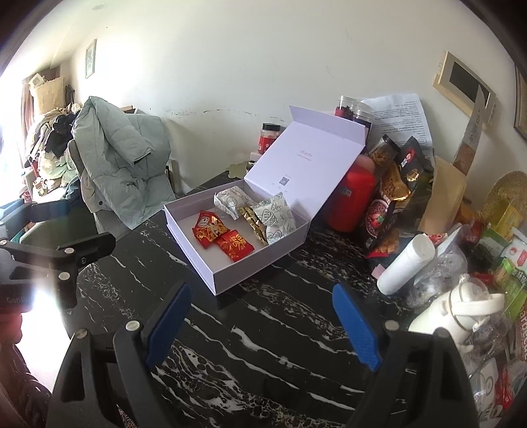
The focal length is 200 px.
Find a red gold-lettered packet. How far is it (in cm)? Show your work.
Pixel: (231, 241)
Opposite edges: (225, 253), (242, 237)
Apparent size = √((242 − 225)² + (253 − 237)²) = 23 px
Physical size ≈ 4.4 cm
Distance = focal length × physical size / apparent size = 200 × 4.4 / 23 = 38.3 cm
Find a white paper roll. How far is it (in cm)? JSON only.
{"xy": [420, 250], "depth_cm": 25.6}
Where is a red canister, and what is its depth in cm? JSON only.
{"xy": [346, 204], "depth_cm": 42.9}
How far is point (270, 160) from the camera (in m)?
0.499
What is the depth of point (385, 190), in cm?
38.5
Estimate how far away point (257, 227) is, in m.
0.408
